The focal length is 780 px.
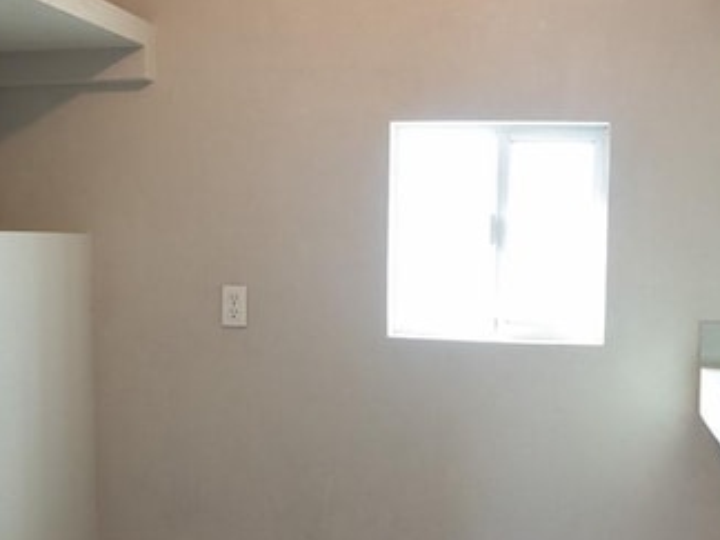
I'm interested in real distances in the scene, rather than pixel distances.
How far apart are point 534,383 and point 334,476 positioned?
65cm

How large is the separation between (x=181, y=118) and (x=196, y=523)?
1.22 metres

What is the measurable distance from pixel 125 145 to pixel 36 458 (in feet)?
3.07

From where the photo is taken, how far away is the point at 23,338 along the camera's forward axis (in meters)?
2.20

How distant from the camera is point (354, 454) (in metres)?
2.30

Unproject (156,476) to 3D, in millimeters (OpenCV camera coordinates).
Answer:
(-614, 631, 2431)

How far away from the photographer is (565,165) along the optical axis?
7.47 ft

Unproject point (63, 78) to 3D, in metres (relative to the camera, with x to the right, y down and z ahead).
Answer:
(-0.87, -0.56, 2.41)

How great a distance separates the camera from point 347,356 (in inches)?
90.4

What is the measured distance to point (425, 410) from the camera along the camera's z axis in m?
2.25

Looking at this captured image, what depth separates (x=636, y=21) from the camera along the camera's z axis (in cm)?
209

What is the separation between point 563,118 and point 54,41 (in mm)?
1457

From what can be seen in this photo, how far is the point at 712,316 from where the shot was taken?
206cm

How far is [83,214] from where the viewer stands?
246cm

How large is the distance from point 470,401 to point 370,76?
97cm

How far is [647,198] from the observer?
209cm

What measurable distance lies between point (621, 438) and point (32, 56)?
2044mm

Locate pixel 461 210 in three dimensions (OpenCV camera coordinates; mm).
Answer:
(310, -181, 2366)
